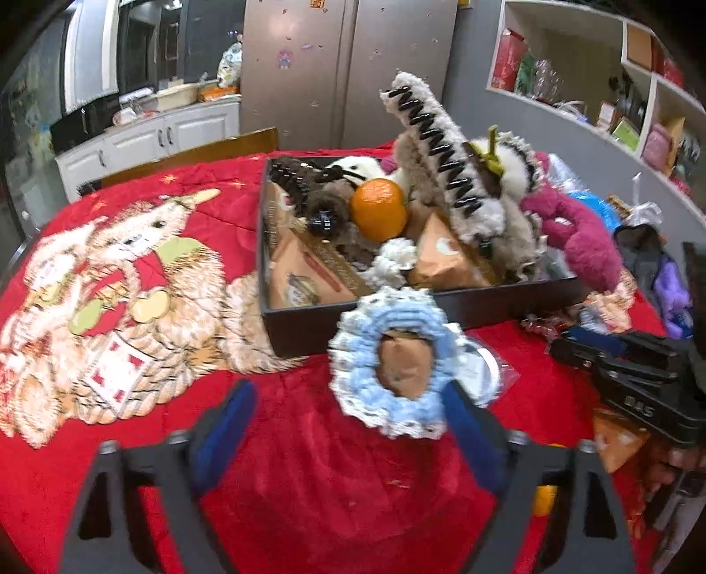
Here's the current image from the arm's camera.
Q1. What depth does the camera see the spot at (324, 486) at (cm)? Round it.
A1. 10

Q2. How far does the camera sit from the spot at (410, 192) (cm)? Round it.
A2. 17

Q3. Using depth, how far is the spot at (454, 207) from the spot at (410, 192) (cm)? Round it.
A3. 5

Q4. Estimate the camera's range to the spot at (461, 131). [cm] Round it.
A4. 98

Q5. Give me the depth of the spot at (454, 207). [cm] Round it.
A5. 13

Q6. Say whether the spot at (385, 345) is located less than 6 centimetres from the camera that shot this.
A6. Nope.

